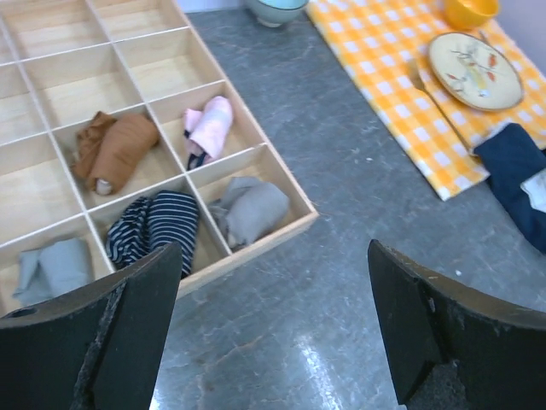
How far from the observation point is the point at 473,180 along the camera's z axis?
521 mm

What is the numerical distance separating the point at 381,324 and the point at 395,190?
39.4cm

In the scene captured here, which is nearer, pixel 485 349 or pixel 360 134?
pixel 485 349

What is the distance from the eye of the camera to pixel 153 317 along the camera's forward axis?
0.377 ft

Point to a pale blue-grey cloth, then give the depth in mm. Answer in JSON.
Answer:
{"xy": [51, 267], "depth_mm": 321}

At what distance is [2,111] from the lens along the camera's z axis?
15.84 inches

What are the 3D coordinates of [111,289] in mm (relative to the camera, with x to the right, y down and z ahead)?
(-45, 22, 90)

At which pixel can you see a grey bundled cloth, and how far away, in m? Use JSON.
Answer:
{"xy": [252, 209], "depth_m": 0.359}

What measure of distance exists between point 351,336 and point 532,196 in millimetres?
380

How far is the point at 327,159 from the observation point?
0.490 m

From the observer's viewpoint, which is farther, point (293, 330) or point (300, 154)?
point (300, 154)

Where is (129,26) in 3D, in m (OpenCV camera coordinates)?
(-0.229, -0.277, 0.510)

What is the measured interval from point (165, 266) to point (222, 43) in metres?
0.509

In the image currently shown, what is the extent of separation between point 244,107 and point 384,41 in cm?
36.8

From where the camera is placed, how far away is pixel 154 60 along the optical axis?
485 mm

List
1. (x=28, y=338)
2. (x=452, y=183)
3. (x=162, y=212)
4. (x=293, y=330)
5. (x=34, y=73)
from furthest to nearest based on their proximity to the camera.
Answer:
(x=452, y=183) → (x=34, y=73) → (x=293, y=330) → (x=162, y=212) → (x=28, y=338)

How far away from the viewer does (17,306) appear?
325mm

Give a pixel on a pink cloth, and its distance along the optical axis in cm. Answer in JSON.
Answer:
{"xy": [209, 128], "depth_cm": 40.9}

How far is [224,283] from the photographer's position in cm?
38.3

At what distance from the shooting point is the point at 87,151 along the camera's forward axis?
36.7cm
